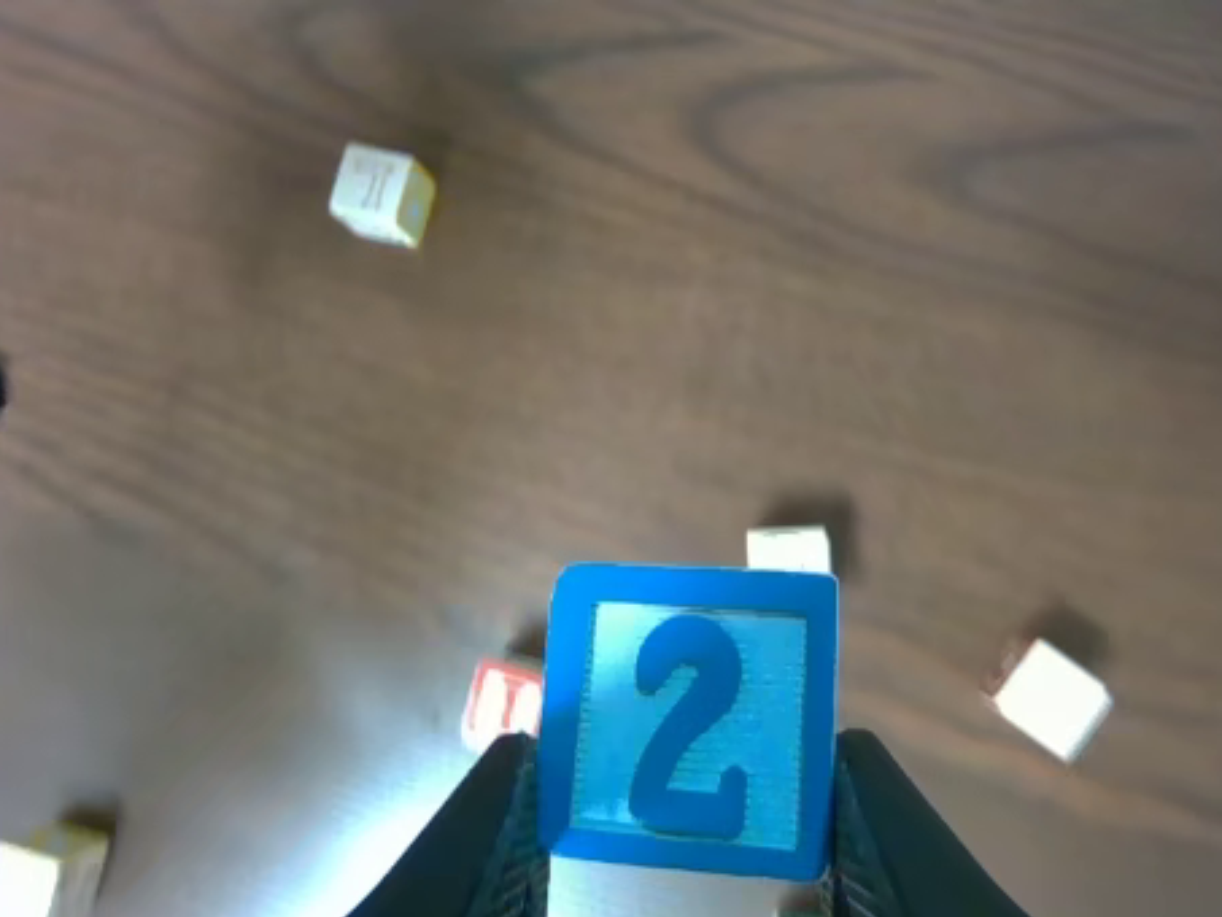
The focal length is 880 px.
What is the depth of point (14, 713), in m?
0.395
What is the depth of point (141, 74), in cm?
41.6
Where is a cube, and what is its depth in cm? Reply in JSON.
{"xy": [44, 867], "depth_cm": 35.5}
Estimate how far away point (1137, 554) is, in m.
0.353
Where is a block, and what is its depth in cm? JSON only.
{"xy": [387, 187], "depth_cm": 36.6}
